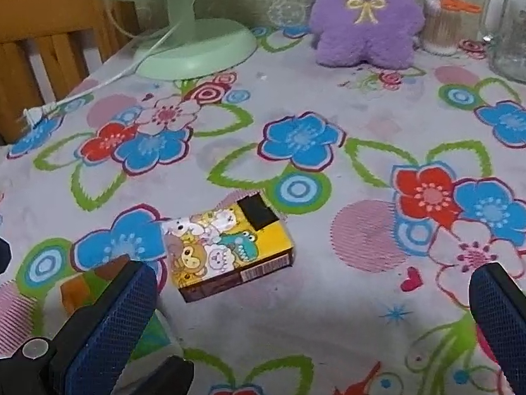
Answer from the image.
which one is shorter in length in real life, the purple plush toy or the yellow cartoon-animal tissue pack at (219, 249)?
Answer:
the yellow cartoon-animal tissue pack
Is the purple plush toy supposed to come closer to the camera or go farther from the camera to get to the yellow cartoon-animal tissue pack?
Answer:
closer
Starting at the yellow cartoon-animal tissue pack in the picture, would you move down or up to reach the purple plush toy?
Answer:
up
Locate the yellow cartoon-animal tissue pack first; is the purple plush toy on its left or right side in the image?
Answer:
right
